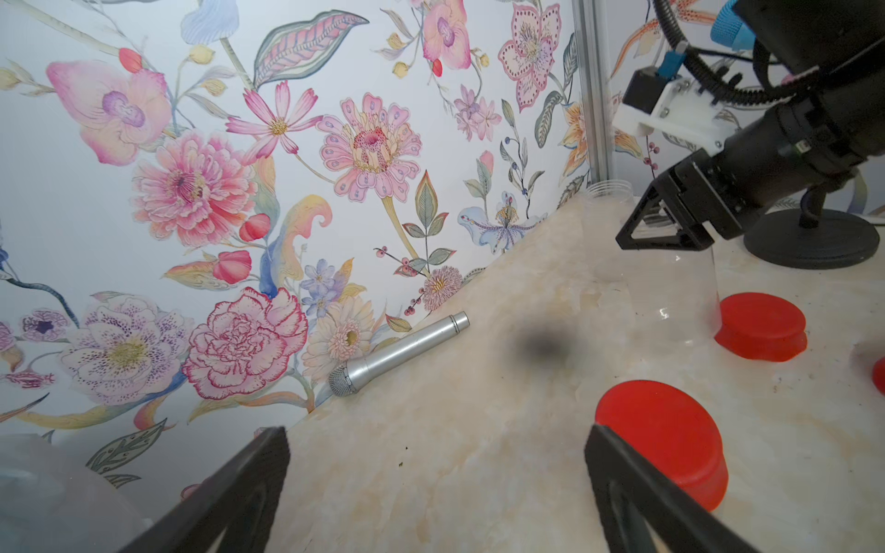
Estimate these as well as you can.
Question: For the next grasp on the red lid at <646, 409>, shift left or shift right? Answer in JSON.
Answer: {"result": "right"}

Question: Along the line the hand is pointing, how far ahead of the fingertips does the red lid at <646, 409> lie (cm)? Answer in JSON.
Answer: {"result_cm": 7.6}

